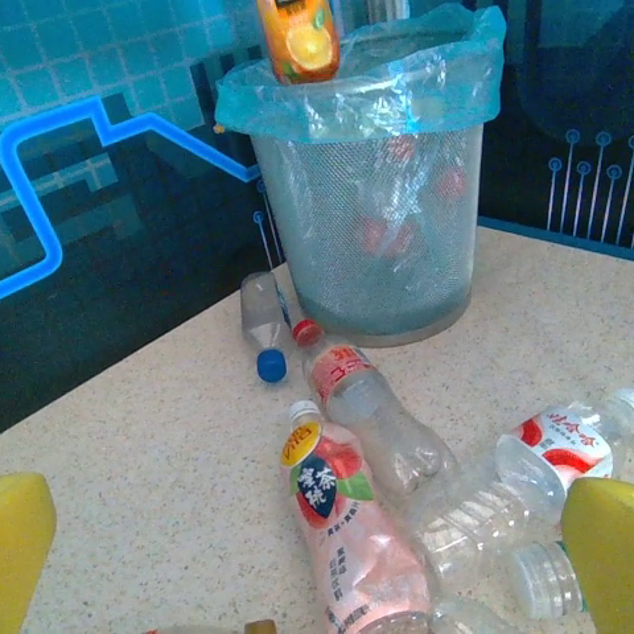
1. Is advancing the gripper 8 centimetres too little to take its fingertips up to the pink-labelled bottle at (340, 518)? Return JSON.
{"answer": true}
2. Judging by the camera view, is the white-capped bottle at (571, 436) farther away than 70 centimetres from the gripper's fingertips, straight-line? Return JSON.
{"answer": false}
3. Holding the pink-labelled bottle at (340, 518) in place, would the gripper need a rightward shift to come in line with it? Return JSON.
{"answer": true}
